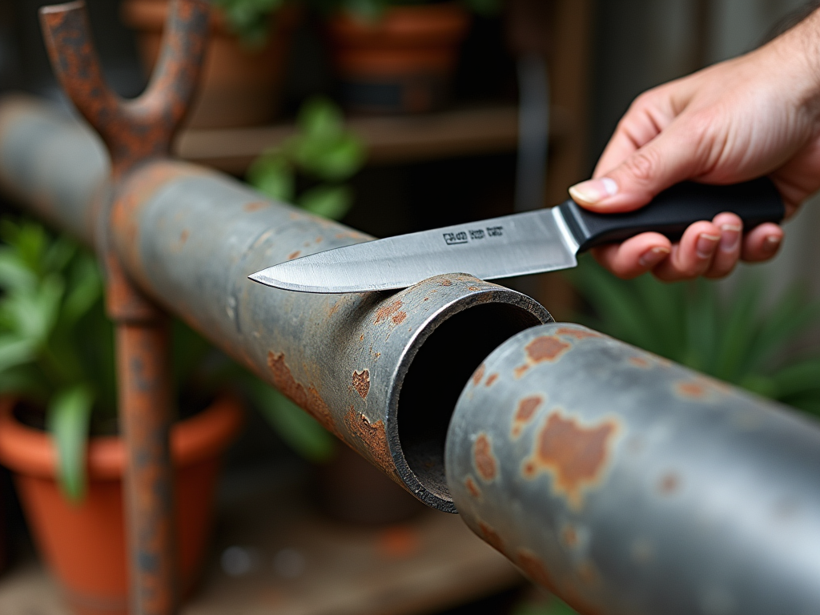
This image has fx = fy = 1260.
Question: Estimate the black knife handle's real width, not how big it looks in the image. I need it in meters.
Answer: 0.025 meters.

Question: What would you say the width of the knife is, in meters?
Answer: 0.025 meters.

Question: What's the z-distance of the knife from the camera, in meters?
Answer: 0.551 meters.

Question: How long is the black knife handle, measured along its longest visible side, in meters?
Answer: 0.107 meters.

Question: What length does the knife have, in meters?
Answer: 0.230 meters.

